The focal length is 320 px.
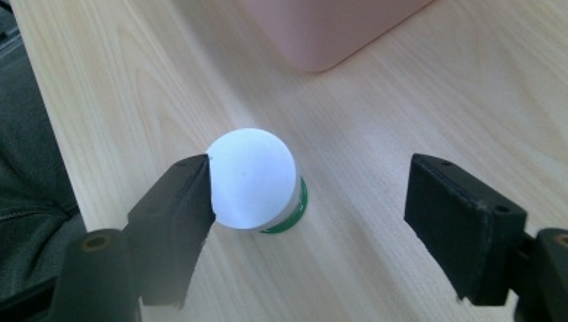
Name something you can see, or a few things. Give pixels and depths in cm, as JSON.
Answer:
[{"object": "bottle", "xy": [255, 178], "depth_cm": 12.2}]

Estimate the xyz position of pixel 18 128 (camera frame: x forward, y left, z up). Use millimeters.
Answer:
(301, 258, 31)

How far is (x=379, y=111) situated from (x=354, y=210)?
5.8 centimetres

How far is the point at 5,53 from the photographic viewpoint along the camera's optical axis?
106.8cm

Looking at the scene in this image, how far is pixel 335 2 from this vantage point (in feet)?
0.446

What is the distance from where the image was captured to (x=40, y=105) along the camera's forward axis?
1.002ft

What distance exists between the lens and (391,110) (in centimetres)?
17.8

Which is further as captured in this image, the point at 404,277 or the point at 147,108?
the point at 147,108

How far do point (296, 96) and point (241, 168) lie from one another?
3.19 inches

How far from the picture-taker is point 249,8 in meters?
0.206

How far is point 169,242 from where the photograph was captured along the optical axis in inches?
2.67

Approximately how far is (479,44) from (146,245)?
20.0 cm

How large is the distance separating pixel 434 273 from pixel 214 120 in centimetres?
14.6

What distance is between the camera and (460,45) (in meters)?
0.182

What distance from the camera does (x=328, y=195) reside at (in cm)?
17.2

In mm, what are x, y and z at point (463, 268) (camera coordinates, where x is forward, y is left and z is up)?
(75, -42, -25)

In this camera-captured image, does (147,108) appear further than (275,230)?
Yes

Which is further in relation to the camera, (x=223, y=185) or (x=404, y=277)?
(x=404, y=277)
